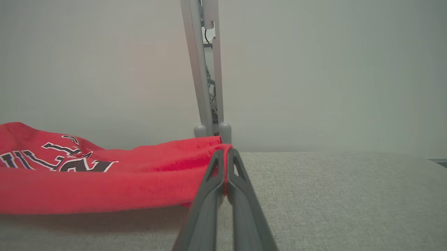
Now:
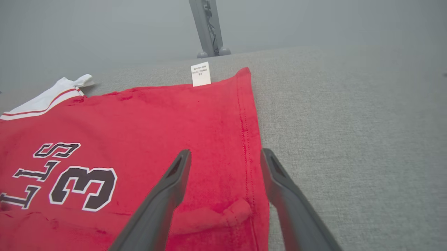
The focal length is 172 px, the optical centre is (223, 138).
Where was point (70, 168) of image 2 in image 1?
out of view
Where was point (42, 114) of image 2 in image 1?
out of view
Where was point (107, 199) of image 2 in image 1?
out of view
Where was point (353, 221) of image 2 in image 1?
out of view
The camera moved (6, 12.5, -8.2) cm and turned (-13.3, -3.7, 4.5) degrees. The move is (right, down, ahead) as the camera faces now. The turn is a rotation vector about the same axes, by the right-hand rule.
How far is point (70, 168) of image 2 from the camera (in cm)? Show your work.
Same point in image 1: out of view, so can't triangulate
Depth: about 17.9 cm
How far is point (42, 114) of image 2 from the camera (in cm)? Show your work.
Same point in image 1: out of view, so can't triangulate
Depth: about 25.3 cm
